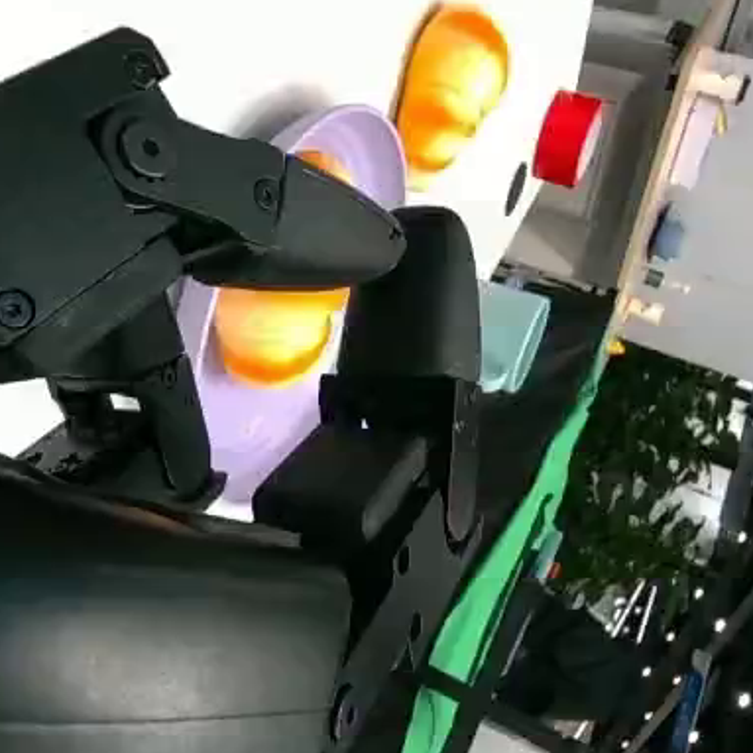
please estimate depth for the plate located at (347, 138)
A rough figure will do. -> approx. 36 centimeters
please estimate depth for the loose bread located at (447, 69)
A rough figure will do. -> approx. 42 centimeters
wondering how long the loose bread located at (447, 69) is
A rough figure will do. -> approx. 10 centimeters
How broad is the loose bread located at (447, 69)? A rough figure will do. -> approx. 6 centimeters
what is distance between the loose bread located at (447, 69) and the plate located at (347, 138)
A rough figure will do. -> approx. 10 centimeters
